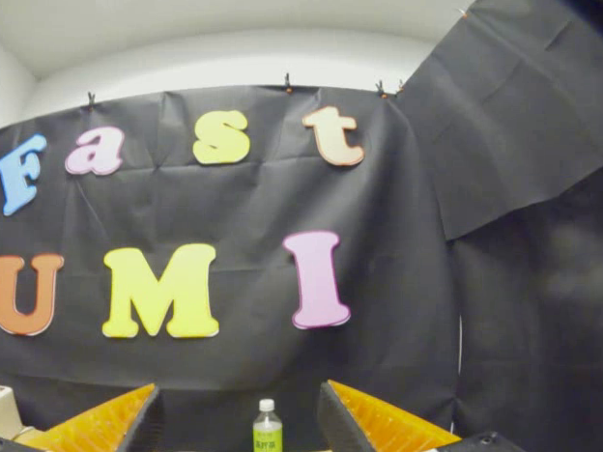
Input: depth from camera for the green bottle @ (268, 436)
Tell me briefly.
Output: The estimated depth of the green bottle @ (268, 436) from the camera is 47.6 centimetres.
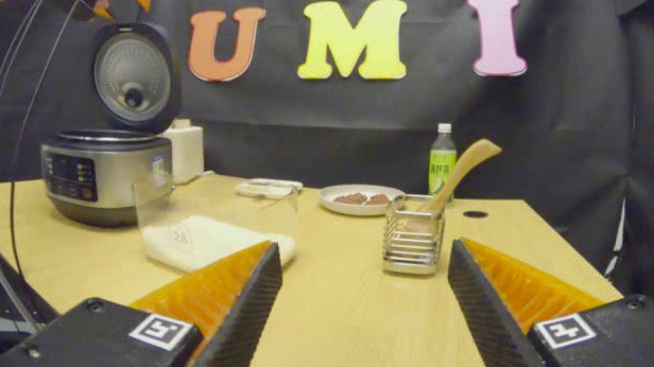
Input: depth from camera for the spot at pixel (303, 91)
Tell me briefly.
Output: The estimated depth of the spot at pixel (303, 91) from the camera is 103.5 centimetres.
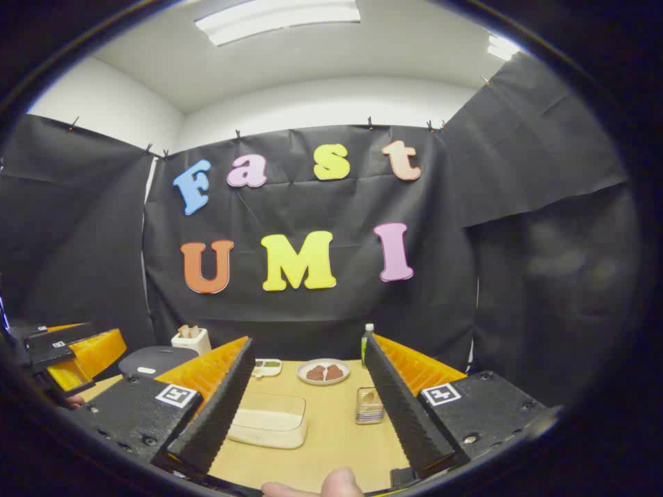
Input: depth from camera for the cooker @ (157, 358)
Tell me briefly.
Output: The estimated depth of the cooker @ (157, 358) from the camera is 38.8 centimetres.
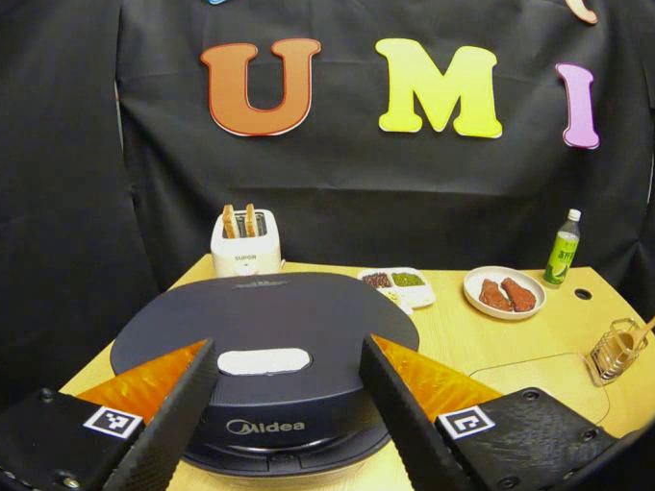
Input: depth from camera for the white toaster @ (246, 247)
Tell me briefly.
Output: The estimated depth of the white toaster @ (246, 247) from the camera is 48.2 centimetres.
